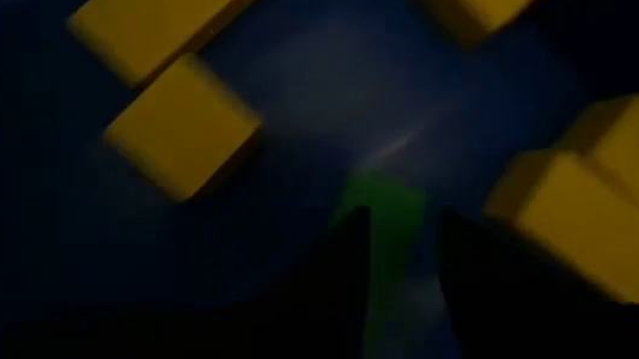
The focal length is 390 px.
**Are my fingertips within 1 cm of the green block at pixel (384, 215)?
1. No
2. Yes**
1. No

